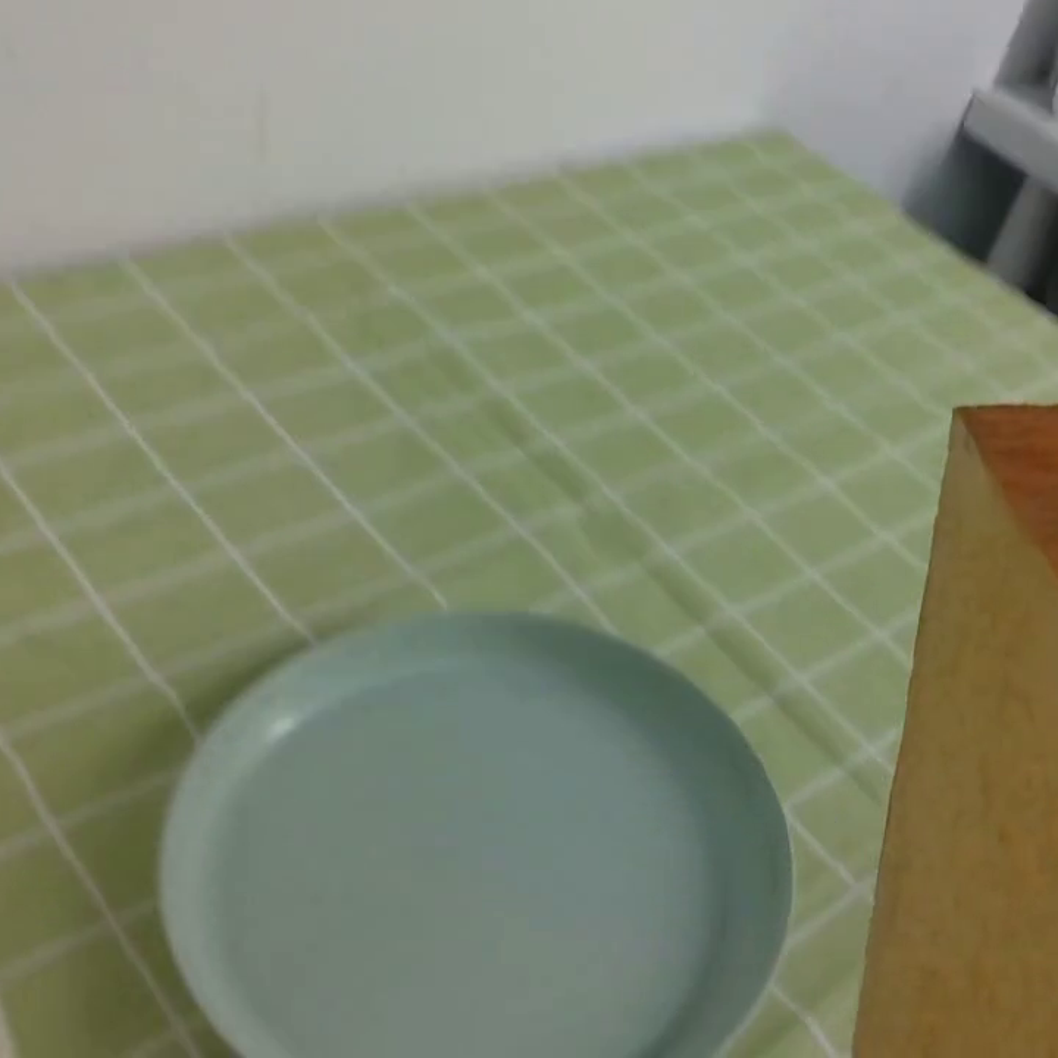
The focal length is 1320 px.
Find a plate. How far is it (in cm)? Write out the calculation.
Location: (478, 832)
Edge pixels: (165, 836), (788, 836)
Span in the image = 788 - 165 = 623 px
Actual span ≈ 19.1 cm
Depth = focal length · actual span / span in the image = 1320 · 19.1 / 623 = 40.5 cm
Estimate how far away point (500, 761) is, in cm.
45.2
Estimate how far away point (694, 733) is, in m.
0.462
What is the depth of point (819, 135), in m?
0.893
